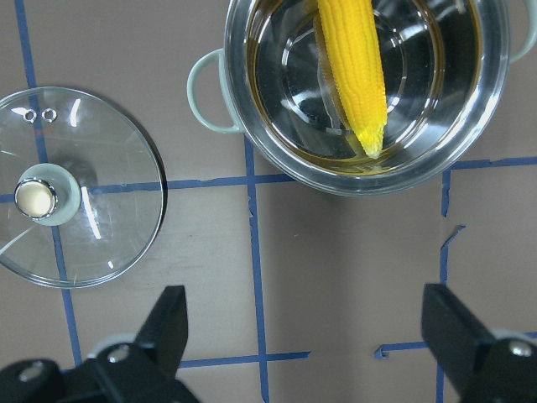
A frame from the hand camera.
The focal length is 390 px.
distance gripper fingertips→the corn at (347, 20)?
11.2 inches
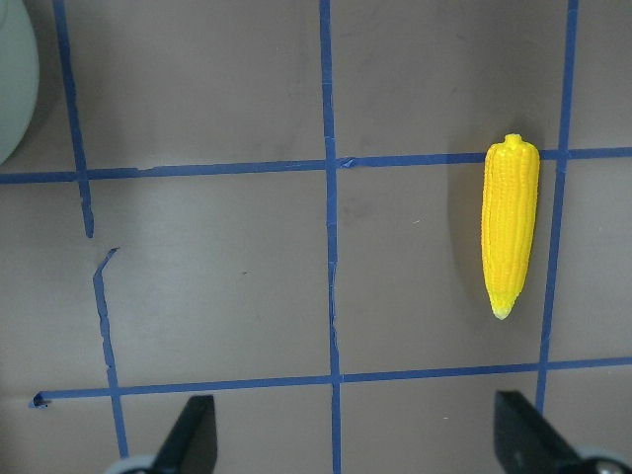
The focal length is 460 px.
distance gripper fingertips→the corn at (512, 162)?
13.2 inches
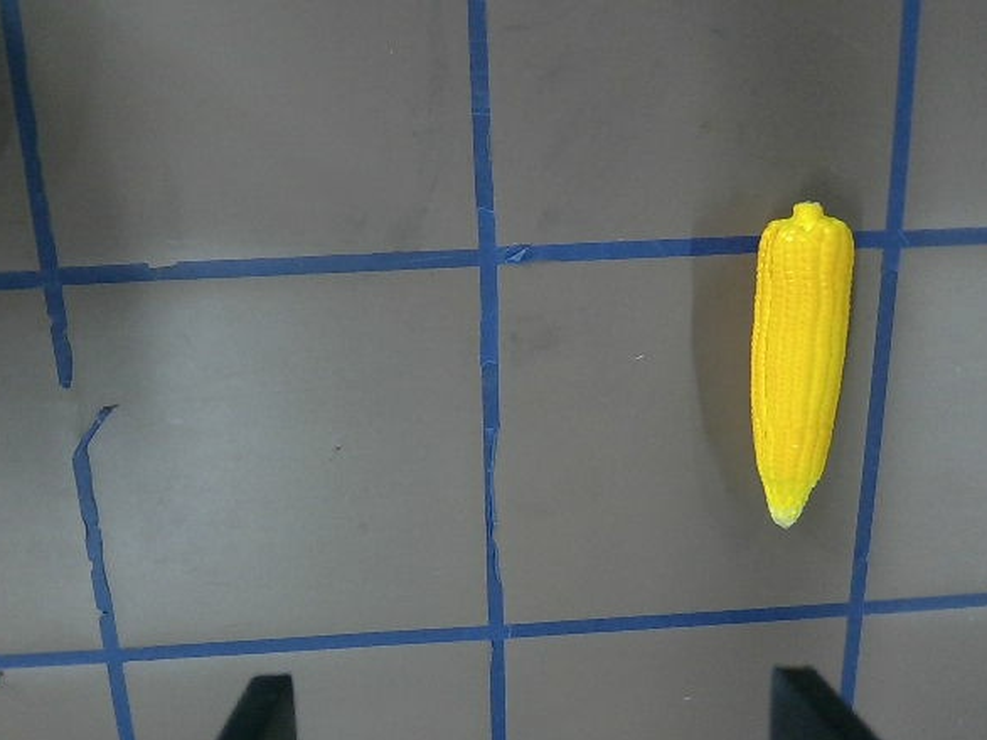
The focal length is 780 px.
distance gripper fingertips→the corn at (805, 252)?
13.0 inches
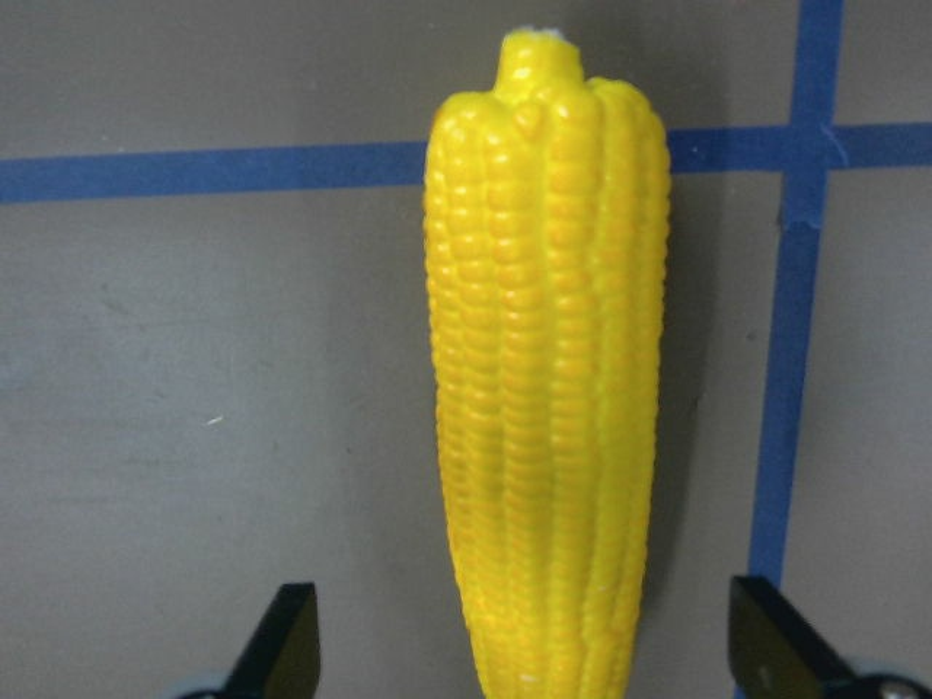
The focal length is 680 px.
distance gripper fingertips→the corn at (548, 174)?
3.9 inches
